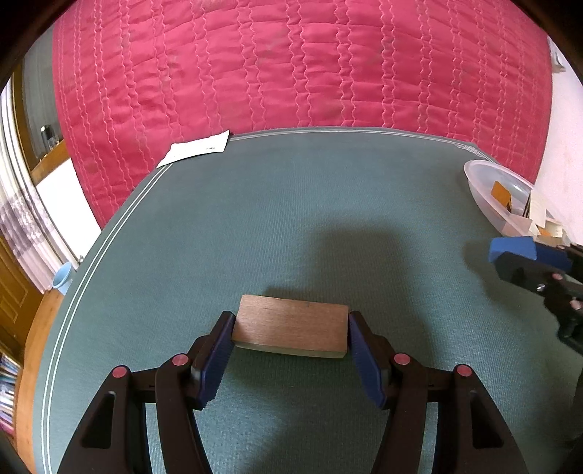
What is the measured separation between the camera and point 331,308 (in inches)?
4.52

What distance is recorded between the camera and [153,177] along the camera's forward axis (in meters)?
0.332

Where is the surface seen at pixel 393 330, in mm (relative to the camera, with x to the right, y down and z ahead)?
(64, 48, 127)

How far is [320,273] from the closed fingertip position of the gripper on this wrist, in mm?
44

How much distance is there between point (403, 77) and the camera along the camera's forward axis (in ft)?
1.123

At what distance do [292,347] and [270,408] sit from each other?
1.58 inches

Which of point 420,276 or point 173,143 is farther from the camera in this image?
point 173,143

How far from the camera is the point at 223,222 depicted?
215mm

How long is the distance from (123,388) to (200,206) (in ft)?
0.729

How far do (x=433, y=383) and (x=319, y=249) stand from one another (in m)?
0.133

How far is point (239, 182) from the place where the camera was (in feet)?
0.892

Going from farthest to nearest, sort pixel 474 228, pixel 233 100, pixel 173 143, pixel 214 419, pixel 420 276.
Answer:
1. pixel 173 143
2. pixel 233 100
3. pixel 474 228
4. pixel 420 276
5. pixel 214 419

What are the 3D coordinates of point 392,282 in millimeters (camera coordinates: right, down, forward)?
(73, 20, 152)

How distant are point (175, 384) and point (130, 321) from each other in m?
0.122

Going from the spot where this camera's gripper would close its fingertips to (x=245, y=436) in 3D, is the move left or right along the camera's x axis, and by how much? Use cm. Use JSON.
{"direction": "left", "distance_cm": 2.5}

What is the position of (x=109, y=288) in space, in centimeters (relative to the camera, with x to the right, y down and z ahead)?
(-18.0, 3.3, 16.4)

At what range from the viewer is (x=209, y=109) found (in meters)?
0.394

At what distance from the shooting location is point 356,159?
30.1cm

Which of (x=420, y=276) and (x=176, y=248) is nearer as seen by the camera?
(x=420, y=276)

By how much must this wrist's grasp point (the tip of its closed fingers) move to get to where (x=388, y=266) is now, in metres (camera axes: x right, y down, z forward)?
(0.073, -0.026, 0.032)

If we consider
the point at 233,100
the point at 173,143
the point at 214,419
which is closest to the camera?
the point at 214,419

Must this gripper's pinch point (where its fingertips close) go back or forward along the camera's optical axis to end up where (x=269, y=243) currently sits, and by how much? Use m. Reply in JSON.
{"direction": "forward", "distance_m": 0.059}

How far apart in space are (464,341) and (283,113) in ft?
1.611

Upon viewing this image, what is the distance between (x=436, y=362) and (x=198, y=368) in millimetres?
131

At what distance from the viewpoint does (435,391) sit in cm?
5.9

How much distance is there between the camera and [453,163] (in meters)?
0.303

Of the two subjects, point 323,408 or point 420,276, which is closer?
point 323,408
